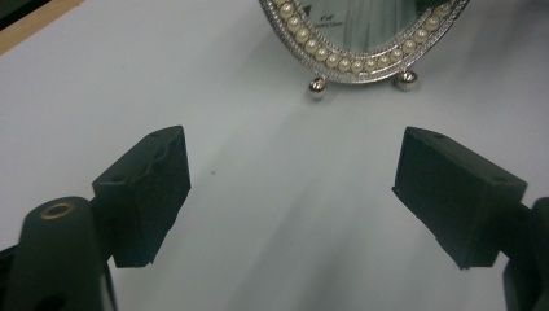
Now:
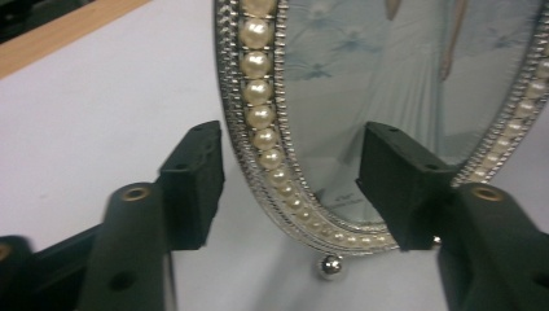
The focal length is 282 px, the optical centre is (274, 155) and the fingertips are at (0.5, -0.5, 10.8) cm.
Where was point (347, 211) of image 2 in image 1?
[330, 35]
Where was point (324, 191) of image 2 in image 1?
[310, 7]
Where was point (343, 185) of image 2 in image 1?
[326, 5]
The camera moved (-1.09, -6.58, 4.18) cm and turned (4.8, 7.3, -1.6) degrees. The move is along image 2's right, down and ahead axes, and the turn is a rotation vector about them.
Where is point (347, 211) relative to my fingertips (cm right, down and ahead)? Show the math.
Same point in image 1: (330, 35)
Lens distortion: small
Corrected for the turn = (330, 35) rotated by (-4.8, -7.3, 1.6) degrees = (295, 65)
Parallax in y = 65 - 211 = -146 px
Pixels from centre = 65 - 155 = -90 px
Depth = (focal length · move down - pixels from centre · move ahead) / parallax = (282 · (-6.58) - (-90) · 4.18) / (-146) = (-1855.56 - (-376.2)) / (-146) = -1479.36 / (-146) = 10.1 cm
Right of the camera = (x - centre x) · depth / focal length = (347 - 274) · 10.1 / 282 = 2.6 cm
Down from the camera = (y - centre y) · depth / focal length = (211 - 155) · 10.1 / 282 = 2.0 cm
From the fingertips = (right, down, depth) - fingertips = (2.6, 2.0, 10.1) - (0.5, -0.5, 10.8) = (2.1, 2.5, -0.7) cm
Would closing now pinch that exact spot? no
